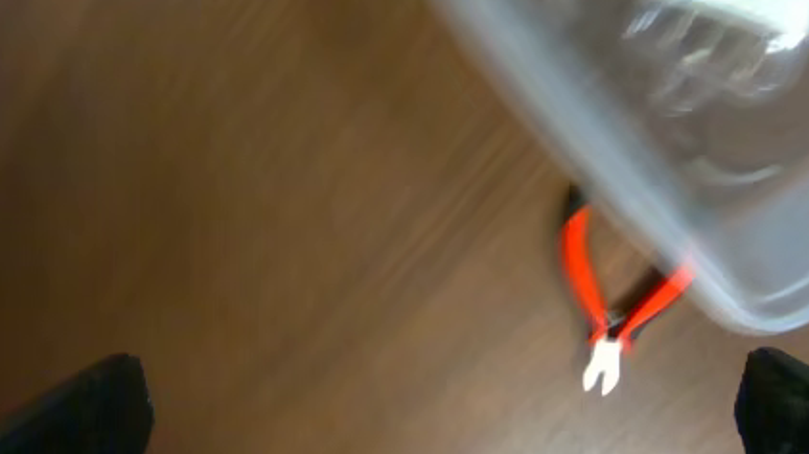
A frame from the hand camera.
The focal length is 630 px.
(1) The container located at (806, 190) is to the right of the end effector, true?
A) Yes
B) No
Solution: A)
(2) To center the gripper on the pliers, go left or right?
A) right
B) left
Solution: A)
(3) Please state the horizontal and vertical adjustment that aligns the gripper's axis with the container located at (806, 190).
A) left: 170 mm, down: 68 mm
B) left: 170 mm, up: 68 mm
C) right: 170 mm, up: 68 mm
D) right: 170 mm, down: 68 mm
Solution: D)
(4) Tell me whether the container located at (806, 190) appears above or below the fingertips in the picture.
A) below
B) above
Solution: B)
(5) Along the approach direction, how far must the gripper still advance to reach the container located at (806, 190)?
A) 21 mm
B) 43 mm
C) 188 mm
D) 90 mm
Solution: C)
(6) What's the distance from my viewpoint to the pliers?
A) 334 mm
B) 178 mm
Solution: A)
